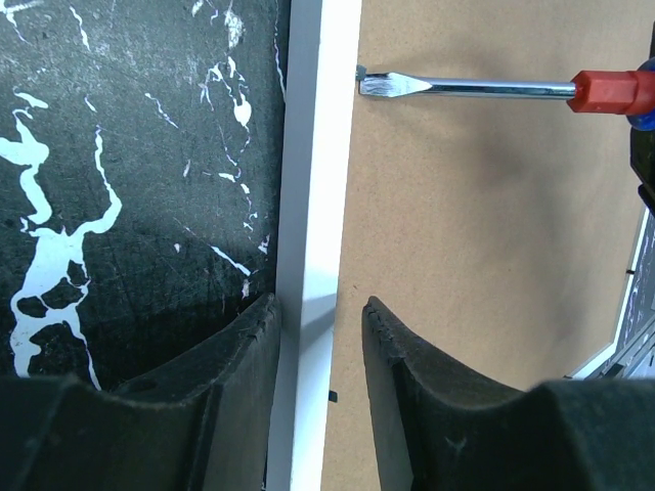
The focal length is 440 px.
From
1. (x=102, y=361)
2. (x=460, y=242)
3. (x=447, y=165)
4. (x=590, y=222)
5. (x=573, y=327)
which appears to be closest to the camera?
(x=102, y=361)

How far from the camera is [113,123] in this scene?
105 mm

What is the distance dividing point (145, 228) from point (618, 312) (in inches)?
21.12

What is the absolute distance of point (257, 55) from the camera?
128 mm

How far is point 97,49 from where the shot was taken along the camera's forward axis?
0.10 metres

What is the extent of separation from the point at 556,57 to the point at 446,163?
4.35 inches

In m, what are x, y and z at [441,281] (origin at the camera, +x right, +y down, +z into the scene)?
(0.054, 0.017, 0.210)

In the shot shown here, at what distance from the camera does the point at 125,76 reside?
0.345 ft

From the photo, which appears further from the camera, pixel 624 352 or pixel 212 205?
pixel 624 352

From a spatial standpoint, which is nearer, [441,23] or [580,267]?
[441,23]

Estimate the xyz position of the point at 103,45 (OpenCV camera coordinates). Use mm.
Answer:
(-51, -46, 101)

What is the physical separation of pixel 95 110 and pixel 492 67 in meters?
0.17

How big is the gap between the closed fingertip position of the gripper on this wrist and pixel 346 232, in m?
0.03

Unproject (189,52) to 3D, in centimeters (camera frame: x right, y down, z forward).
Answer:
(-3.6, -5.0, 11.4)

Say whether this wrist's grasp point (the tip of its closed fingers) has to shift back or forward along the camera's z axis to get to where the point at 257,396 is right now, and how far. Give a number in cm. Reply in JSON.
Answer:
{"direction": "back", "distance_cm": 4.6}

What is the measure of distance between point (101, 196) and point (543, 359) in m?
0.34

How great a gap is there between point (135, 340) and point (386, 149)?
0.10 metres

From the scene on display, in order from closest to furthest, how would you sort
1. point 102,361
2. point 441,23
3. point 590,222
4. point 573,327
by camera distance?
point 102,361 → point 441,23 → point 590,222 → point 573,327

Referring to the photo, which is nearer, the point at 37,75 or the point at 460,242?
the point at 37,75

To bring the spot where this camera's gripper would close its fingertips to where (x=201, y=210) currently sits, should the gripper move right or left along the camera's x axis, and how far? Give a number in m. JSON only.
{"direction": "left", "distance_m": 0.033}

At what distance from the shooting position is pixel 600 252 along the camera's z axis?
1.259 ft

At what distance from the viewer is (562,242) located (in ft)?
1.02

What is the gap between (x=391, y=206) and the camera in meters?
0.17

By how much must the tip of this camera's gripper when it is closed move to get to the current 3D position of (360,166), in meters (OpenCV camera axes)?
(0.015, -0.047, 0.006)

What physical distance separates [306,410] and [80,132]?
0.11 metres

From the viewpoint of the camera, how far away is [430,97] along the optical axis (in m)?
0.17

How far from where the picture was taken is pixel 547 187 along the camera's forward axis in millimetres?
270
